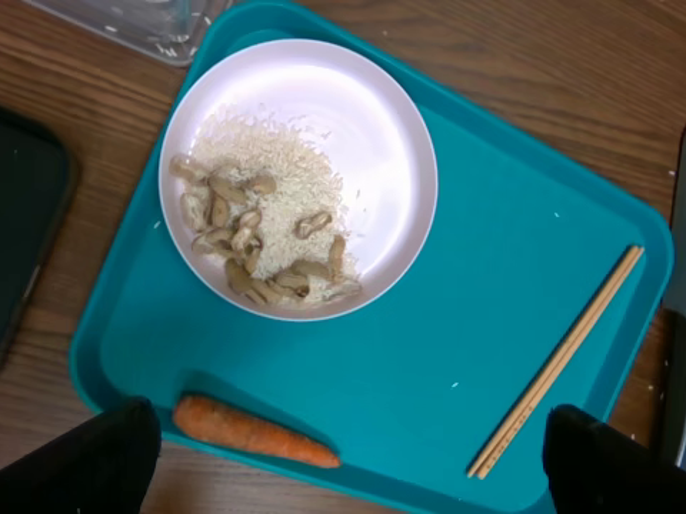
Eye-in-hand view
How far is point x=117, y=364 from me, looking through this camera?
31.6 cm
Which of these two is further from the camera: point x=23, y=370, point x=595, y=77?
point x=595, y=77
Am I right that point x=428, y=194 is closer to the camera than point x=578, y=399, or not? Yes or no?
yes
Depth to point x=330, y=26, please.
31.2 cm
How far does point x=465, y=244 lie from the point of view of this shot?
36.1 cm
